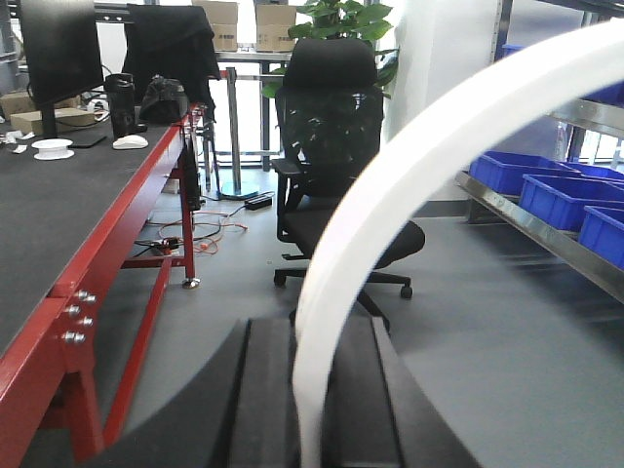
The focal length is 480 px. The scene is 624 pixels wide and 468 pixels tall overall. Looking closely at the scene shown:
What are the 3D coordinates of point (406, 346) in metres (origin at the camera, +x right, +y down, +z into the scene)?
(0.402, 0.520, 1.858)

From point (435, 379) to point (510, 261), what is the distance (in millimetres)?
1069

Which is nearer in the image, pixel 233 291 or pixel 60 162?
pixel 60 162

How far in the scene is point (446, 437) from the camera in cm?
7.0

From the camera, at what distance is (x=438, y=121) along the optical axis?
79mm

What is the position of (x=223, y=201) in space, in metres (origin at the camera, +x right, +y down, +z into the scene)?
(-0.518, -0.072, 3.173)

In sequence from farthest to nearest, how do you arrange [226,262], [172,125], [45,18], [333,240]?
[226,262] → [172,125] → [45,18] → [333,240]

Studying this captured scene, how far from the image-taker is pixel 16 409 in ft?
1.858

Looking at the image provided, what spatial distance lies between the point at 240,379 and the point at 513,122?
0.203 feet

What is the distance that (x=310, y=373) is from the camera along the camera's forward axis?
8.6 centimetres

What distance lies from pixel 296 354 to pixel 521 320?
2.197 meters

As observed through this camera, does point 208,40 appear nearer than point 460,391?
No

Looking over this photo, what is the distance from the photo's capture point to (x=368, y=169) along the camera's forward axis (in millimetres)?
90

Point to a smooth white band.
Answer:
[439, 122]

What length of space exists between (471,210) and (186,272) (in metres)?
1.733

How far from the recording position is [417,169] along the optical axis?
76mm

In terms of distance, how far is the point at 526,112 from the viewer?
0.073 metres

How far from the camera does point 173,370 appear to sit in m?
1.711
